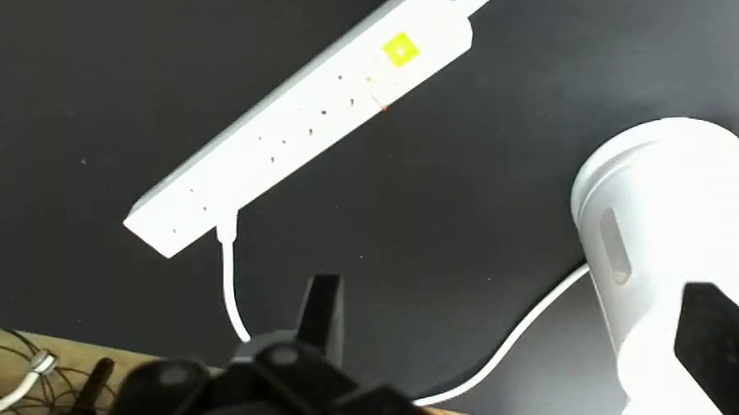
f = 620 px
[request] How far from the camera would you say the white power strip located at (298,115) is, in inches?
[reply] 18.7 inches
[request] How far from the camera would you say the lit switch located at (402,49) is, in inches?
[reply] 16.6 inches
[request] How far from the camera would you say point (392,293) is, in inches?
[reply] 24.2 inches
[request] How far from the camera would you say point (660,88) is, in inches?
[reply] 17.8 inches
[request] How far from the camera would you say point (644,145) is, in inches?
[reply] 17.8 inches
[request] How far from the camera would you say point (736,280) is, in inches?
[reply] 13.0 inches
